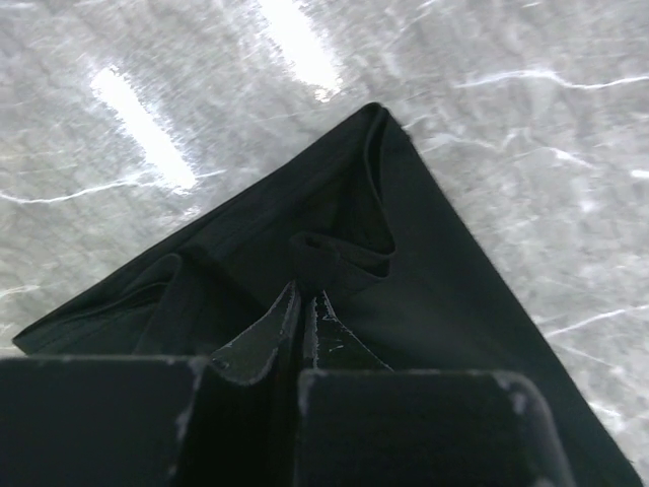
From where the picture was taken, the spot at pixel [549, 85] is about 17.3cm away.
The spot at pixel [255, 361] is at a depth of 7.7cm.
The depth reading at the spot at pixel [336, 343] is 8.9cm.
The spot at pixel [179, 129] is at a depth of 16.1cm.
